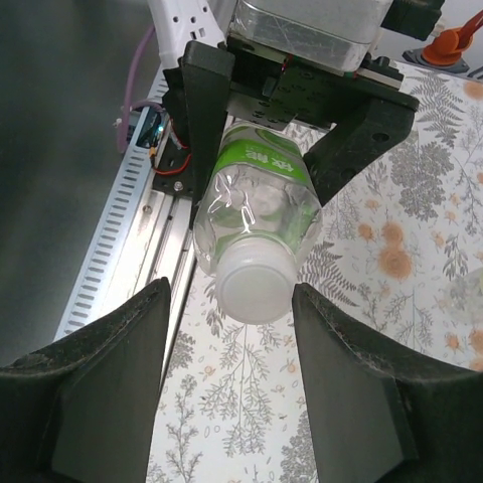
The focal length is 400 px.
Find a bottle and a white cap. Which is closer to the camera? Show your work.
Bottle: at (257, 226), depth ≈ 18.1 cm
White cap: at (257, 269), depth ≈ 15.6 cm
Depths: 15.6 < 18.1
Closer: white cap
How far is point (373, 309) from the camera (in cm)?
50.0
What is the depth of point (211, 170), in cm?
20.5
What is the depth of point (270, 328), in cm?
47.8
